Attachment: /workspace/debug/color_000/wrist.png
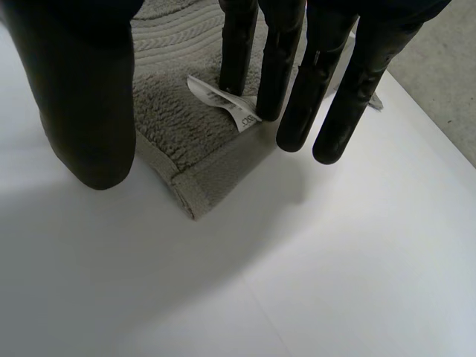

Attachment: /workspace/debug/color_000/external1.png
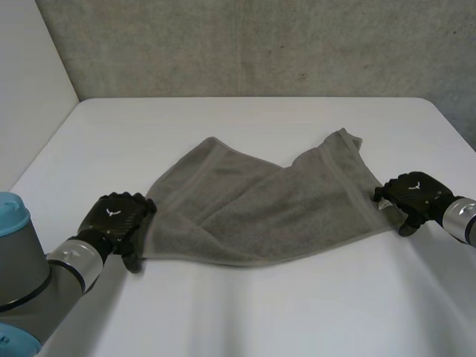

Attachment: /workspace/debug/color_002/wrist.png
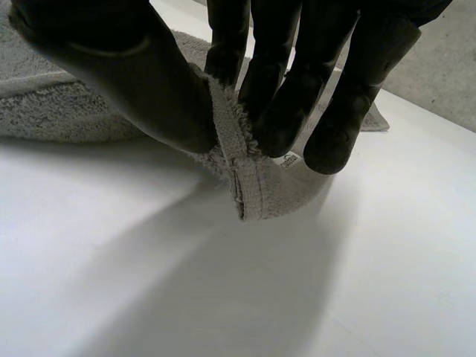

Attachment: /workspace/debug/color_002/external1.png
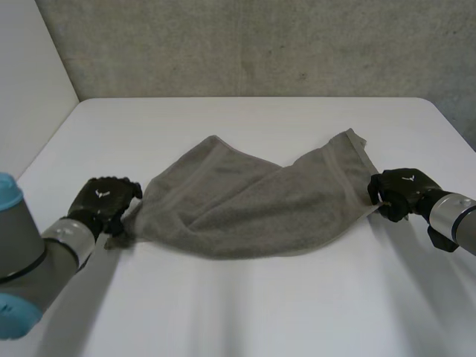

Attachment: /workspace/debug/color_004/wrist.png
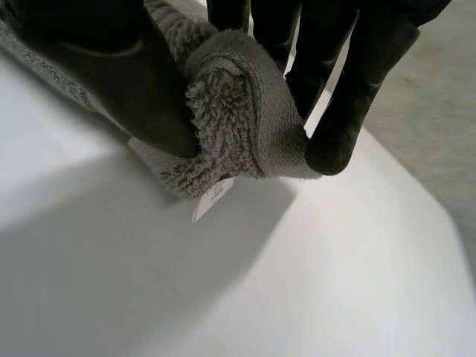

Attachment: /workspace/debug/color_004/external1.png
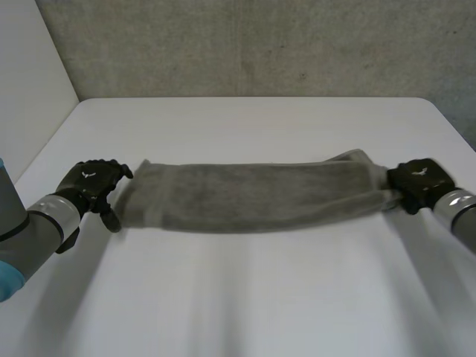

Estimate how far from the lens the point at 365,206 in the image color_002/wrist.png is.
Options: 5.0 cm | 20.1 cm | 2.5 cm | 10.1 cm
20.1 cm

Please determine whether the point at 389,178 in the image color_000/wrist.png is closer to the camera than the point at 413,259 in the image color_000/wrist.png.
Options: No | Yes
No

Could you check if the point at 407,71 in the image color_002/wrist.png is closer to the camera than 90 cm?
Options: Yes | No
Yes

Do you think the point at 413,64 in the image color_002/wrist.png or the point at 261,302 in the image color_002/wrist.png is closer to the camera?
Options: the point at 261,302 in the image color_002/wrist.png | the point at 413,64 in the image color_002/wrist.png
the point at 261,302 in the image color_002/wrist.png

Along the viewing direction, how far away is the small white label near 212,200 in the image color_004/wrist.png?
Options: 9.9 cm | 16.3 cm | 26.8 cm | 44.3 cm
16.3 cm

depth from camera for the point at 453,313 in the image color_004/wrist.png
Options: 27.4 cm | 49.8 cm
27.4 cm

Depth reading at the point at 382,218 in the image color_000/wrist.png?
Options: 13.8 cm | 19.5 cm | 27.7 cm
19.5 cm

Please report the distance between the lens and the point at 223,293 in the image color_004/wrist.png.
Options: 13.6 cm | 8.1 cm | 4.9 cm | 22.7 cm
13.6 cm

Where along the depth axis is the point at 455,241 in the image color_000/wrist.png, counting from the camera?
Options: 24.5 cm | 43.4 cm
24.5 cm

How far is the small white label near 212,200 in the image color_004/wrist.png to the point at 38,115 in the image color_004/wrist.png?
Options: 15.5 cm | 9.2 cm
9.2 cm

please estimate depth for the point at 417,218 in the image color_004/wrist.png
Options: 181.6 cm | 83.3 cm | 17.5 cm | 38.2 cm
38.2 cm

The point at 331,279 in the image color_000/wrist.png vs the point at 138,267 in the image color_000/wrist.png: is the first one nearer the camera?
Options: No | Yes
No

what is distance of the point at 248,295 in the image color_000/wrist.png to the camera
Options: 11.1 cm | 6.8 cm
11.1 cm

